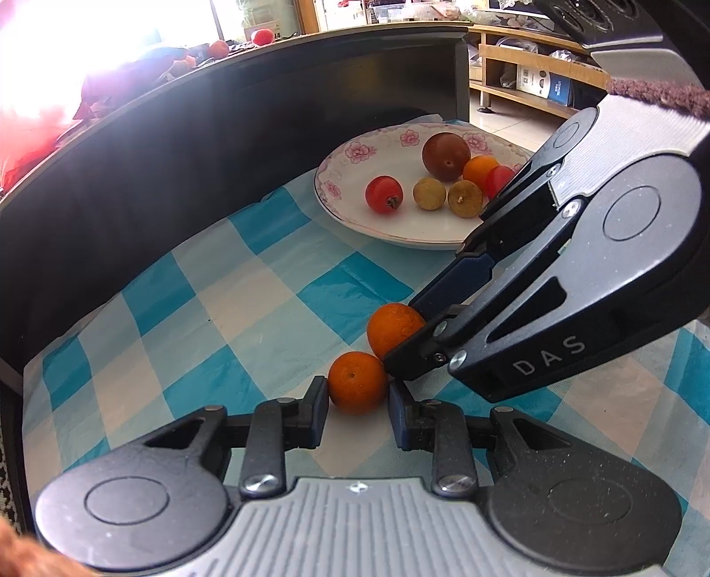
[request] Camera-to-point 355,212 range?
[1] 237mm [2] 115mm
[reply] [1]
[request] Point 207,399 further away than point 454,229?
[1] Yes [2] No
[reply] [2]
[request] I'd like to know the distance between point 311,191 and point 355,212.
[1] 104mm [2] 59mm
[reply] [2]
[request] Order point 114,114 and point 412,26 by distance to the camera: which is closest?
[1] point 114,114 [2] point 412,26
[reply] [1]
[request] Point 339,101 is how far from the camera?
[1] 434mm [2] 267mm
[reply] [2]
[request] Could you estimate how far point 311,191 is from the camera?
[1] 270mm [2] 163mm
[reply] [1]
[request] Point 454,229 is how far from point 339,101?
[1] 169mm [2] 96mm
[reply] [1]
